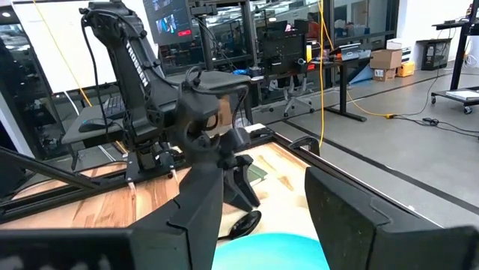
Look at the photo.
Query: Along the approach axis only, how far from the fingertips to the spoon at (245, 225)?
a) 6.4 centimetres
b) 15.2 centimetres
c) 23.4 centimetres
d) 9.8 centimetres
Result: c
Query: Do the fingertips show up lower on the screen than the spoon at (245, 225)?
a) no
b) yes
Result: a
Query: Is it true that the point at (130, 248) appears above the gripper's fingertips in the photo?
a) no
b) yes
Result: a
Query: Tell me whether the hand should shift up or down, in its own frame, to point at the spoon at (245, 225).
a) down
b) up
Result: a
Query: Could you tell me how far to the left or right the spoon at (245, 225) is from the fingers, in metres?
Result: left 0.011 metres
